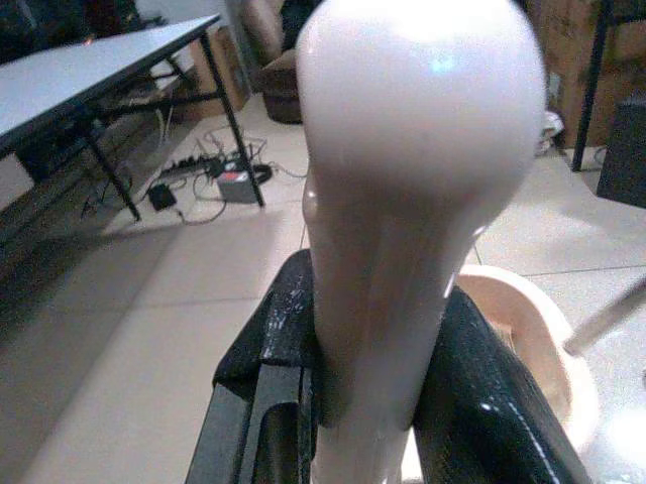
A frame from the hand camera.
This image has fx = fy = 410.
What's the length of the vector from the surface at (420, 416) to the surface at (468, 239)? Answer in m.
Around 0.035m.
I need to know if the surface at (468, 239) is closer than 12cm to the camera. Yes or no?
Yes
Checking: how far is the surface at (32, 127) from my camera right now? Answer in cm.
Approximately 58.5cm.
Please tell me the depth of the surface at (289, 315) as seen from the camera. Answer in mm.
Estimated at 65mm.
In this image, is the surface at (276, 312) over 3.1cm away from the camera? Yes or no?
Yes
